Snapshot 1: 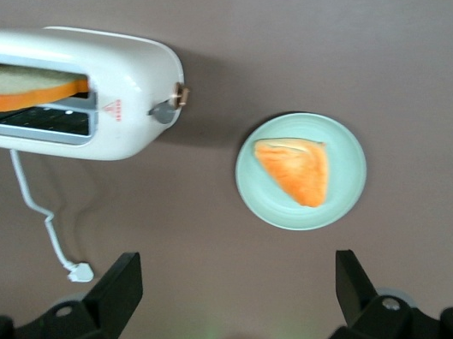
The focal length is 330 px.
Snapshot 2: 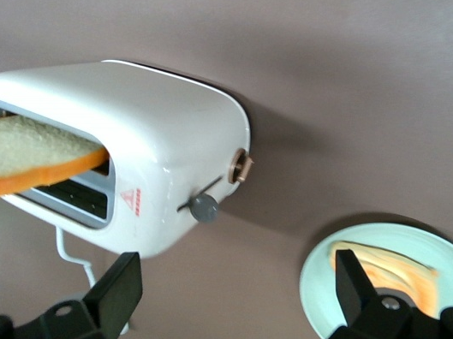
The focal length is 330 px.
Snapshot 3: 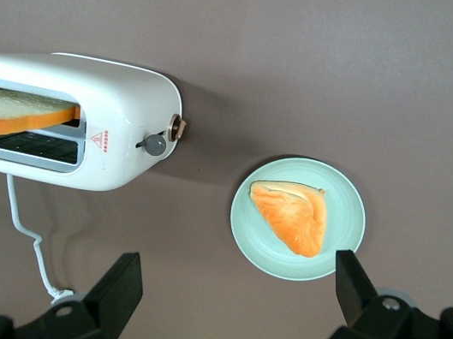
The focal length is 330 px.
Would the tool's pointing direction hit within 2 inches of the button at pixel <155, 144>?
No
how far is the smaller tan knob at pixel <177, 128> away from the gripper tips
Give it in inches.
About 13 inches from the smaller tan knob at pixel <177, 128>.
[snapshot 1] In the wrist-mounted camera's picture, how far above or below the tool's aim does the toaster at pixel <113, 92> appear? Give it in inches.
The toaster at pixel <113, 92> is 3 inches up.
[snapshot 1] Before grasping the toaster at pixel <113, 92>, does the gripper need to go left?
Yes
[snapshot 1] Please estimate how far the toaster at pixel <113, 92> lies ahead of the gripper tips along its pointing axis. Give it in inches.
The toaster at pixel <113, 92> is 8 inches ahead.
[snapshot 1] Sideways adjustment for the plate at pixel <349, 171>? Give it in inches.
Probably 6 inches to the right.
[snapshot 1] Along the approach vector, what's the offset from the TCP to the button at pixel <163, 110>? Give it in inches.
9 inches forward.
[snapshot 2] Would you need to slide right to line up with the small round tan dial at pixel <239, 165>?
No
